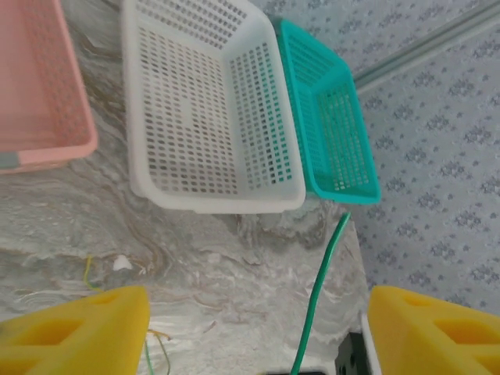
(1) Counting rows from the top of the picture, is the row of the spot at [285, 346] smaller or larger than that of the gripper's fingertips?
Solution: Larger
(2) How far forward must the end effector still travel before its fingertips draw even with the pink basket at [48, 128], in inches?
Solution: Roughly 10.1in
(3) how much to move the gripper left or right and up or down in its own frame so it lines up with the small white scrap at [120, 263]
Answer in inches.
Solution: 6.2in left; 6.2in down
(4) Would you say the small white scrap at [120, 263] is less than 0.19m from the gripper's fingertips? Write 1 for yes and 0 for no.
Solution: 0
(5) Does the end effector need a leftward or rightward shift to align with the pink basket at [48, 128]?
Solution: Left
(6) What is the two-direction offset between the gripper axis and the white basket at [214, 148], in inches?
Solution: 2.7in left; 3.3in down
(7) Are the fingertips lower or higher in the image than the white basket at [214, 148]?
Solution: Lower
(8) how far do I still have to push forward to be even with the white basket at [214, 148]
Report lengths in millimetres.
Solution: Roughly 405mm
